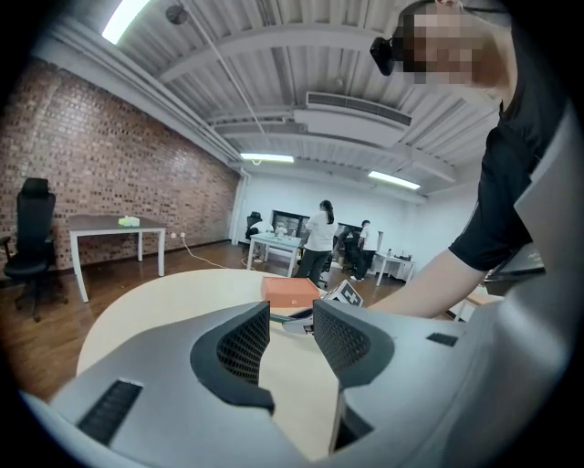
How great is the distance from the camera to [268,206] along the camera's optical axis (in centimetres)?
414.3

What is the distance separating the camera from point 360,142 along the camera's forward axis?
75.41 inches

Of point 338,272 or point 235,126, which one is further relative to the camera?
point 338,272

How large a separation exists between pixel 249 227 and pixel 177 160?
231.9 centimetres

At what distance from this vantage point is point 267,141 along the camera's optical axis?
2.479 meters

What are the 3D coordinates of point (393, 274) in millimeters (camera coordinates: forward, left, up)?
(3493, -3100, -1292)

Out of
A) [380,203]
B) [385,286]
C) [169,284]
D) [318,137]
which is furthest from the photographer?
[380,203]

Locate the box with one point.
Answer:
(289, 292)

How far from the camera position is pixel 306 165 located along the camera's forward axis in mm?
3549

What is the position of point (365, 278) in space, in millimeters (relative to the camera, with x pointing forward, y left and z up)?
(3274, -1966, -1226)

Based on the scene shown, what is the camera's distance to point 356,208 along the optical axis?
3736 mm

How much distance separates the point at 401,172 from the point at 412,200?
0.837 meters

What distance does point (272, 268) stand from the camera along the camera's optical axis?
9.416ft

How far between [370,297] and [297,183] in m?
3.458

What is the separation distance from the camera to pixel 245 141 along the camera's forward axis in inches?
118.15

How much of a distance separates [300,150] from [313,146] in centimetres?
41.0

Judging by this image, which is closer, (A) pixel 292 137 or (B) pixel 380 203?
(A) pixel 292 137

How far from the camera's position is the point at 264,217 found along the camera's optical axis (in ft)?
13.712
